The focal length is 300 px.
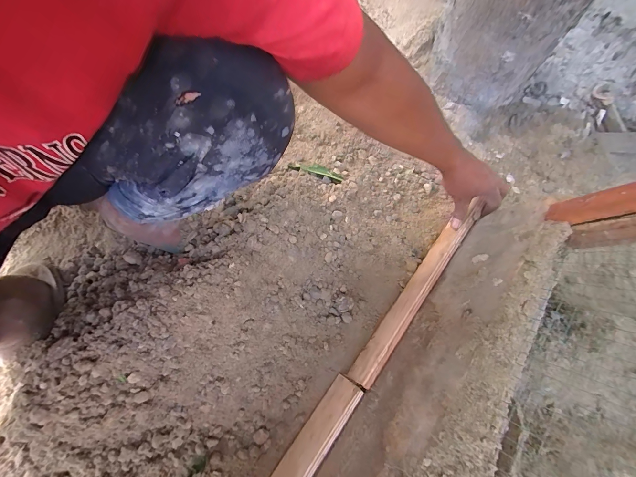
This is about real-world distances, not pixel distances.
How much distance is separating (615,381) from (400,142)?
0.452 metres

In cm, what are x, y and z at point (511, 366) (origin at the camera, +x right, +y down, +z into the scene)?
(20.5, 13.5, 31.3)

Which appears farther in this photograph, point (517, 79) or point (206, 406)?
point (517, 79)

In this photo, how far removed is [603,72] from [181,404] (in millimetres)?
1309

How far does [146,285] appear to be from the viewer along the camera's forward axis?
1.496 feet

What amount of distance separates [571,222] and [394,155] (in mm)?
393

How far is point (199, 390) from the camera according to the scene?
0.452 meters

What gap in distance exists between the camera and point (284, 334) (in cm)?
50.3

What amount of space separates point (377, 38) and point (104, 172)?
10.99 inches

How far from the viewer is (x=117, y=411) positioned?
15.95 inches

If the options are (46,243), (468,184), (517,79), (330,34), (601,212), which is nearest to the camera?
(330,34)

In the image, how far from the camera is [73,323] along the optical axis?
469 millimetres

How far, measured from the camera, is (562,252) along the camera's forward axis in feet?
1.321

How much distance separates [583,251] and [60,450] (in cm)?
95.3

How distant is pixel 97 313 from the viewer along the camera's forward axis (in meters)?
0.447

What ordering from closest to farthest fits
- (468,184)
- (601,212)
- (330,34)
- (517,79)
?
(330,34) → (601,212) → (468,184) → (517,79)

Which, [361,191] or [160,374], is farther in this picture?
[361,191]

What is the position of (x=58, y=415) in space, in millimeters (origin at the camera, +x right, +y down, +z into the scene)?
(-342, 234, 389)

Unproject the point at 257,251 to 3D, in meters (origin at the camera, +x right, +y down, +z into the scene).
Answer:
(-0.101, 0.022, 0.493)

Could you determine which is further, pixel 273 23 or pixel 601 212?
pixel 601 212

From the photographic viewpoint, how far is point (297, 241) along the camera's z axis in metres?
0.538

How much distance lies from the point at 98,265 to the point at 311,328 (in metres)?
0.424

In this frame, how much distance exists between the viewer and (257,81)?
0.218m
